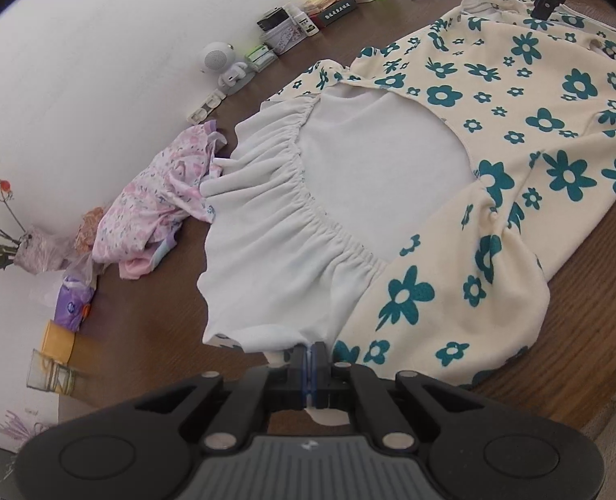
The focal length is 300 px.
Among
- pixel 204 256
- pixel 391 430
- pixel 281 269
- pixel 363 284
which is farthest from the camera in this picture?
pixel 204 256

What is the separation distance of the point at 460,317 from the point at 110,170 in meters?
0.805

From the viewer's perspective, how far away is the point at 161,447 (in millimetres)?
49

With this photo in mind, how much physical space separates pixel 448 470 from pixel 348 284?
0.414ft

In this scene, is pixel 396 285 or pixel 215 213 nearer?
pixel 396 285

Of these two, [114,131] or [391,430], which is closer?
[391,430]

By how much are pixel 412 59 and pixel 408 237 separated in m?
0.210

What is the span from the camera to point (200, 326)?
0.246 m

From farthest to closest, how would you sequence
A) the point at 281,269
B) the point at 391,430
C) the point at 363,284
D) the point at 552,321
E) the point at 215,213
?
the point at 215,213 > the point at 281,269 > the point at 363,284 > the point at 552,321 > the point at 391,430

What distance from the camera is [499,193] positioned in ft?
0.443

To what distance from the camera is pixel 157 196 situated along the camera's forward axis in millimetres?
364

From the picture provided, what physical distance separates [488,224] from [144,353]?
0.339m

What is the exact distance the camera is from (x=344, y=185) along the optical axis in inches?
8.25

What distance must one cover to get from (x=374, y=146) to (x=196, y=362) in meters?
0.222

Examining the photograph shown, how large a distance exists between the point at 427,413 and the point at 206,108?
71.7 centimetres

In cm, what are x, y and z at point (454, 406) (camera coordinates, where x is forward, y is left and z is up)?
(7.0, -4.2, -4.4)

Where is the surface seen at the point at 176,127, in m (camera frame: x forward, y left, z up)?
(0.650, 0.320, 0.308)

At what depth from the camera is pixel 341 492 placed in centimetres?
4.1

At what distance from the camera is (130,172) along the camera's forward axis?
0.662m

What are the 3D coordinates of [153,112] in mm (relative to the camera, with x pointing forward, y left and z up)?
(602, 366, 339)

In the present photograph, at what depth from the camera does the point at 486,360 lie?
0.344ft

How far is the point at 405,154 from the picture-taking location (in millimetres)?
194

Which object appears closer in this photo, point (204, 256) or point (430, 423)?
point (430, 423)
